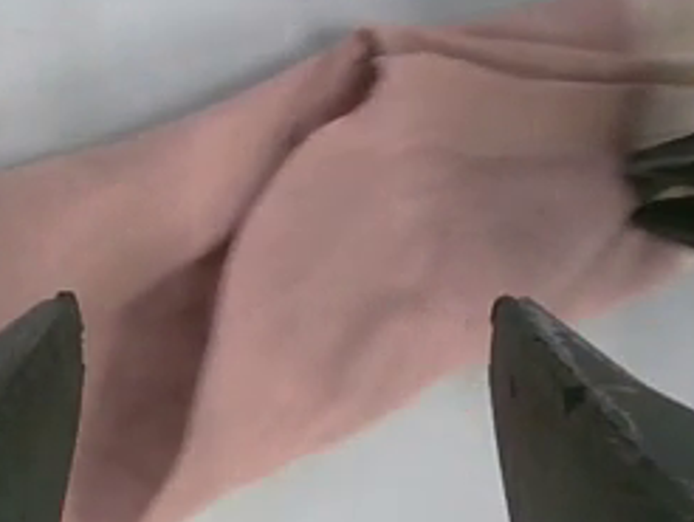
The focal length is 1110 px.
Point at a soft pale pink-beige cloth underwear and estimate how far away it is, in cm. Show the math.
Position in the image: (289, 255)
Edges: (311, 60), (425, 385)
Size in the image = sqrt((425 - 311)^2 + (385 - 60)^2) = 344 px
Physical size ≈ 8.5 cm
Depth = focal length * physical size / size in the image = 1110 * 8.5 / 344 = 27.4 cm
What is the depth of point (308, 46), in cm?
27.8
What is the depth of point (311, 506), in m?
0.26
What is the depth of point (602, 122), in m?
0.31
